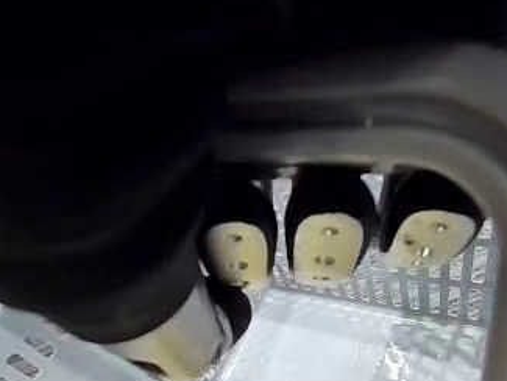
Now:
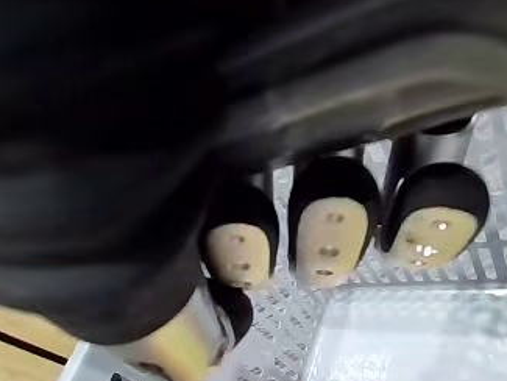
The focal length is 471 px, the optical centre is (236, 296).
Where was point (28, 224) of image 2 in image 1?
on the gripper
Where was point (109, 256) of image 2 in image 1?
on the gripper
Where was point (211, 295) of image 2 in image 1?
on the gripper
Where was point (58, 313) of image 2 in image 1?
on the gripper
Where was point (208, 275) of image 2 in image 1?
on the gripper
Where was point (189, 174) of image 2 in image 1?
on the gripper
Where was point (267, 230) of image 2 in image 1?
on the gripper
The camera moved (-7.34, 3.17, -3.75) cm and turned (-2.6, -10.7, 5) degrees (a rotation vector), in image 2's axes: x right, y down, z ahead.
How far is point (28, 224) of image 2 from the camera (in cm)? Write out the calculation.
In image 1: it moves with the camera, so can't triangulate
Depth ≈ 5.7 cm
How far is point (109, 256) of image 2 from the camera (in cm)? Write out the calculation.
In image 1: it moves with the camera, so can't triangulate
Depth ≈ 6.5 cm
